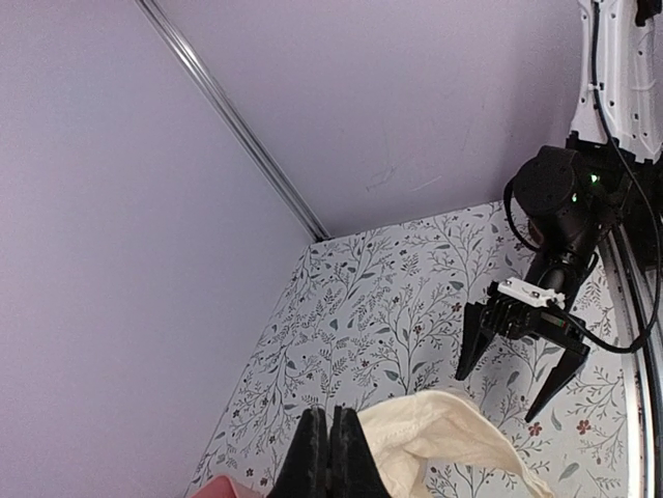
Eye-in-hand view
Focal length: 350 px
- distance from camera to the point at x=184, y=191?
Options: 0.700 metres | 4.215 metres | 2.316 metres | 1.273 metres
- 0.700 metres
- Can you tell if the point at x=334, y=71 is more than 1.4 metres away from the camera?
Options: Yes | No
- No
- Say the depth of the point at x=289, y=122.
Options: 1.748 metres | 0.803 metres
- 0.803 metres
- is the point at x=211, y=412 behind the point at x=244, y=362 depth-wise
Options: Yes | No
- No
